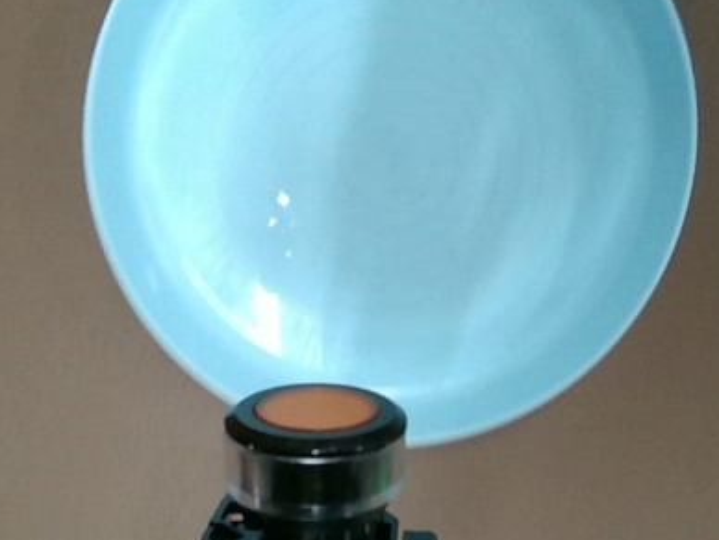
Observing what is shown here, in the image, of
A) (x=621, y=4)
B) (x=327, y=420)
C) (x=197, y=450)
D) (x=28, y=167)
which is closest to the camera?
(x=327, y=420)

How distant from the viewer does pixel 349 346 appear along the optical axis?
243 millimetres

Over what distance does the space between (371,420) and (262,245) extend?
11.7 cm

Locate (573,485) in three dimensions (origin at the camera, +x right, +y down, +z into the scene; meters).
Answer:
(0.080, 0.080, 0.261)

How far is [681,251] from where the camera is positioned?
242 mm

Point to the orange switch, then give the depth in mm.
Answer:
(315,444), 120 mm

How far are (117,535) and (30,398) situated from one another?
6.2 centimetres

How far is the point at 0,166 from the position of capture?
240 millimetres

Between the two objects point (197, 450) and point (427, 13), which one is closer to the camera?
point (427, 13)

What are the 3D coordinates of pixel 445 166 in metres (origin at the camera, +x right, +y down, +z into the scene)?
(0.028, -0.033, 0.232)

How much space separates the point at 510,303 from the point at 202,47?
0.13 metres

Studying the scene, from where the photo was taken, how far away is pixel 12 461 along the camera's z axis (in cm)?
26.2

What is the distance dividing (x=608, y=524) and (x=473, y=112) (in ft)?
0.53

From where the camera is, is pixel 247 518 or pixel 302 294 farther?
pixel 302 294

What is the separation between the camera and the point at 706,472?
25.9 cm

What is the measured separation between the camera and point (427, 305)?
24.1cm

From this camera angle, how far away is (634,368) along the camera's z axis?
251 mm

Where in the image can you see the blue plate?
(391,149)

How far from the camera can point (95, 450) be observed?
0.855 ft
